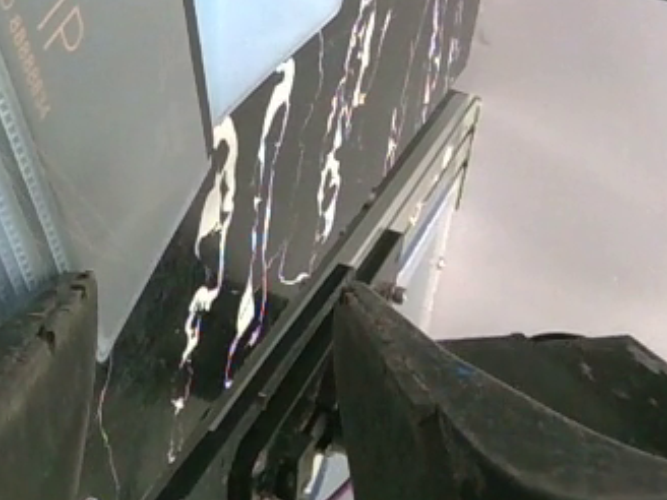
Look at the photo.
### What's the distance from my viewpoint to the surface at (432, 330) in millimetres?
760 mm

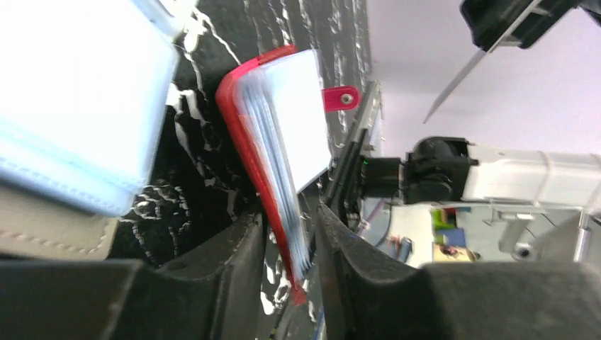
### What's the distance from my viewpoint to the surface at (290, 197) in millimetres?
146 mm

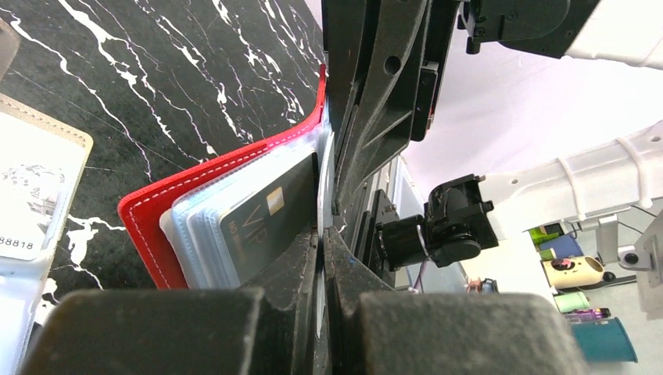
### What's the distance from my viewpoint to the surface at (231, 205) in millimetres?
120 mm

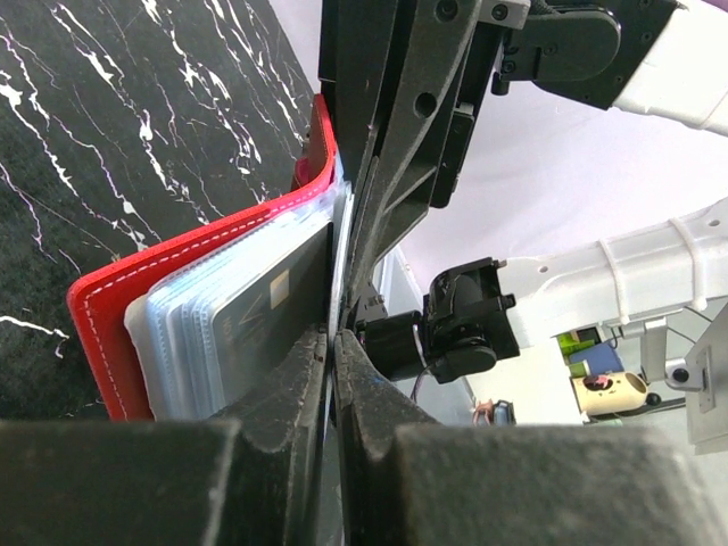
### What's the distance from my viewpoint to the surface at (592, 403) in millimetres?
2758 mm

